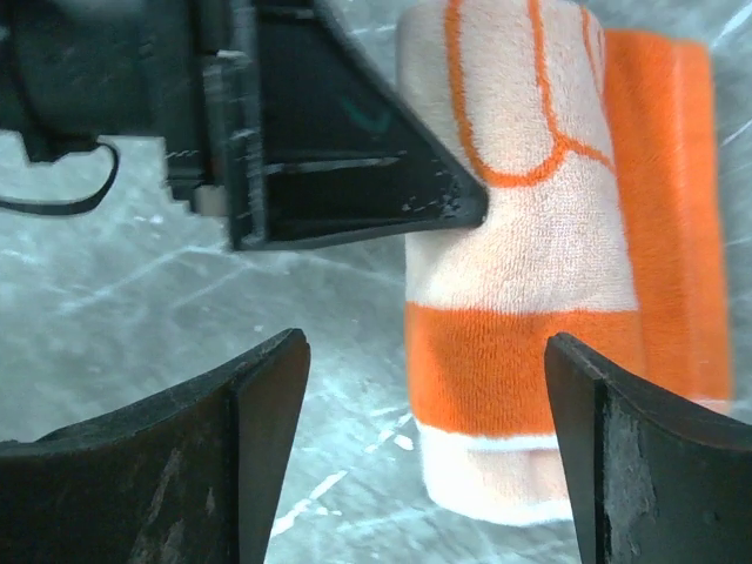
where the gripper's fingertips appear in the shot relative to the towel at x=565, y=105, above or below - Below
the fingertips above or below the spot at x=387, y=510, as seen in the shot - Above
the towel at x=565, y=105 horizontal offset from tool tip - Right: 4.7cm
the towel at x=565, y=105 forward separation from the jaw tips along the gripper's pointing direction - 7.8cm
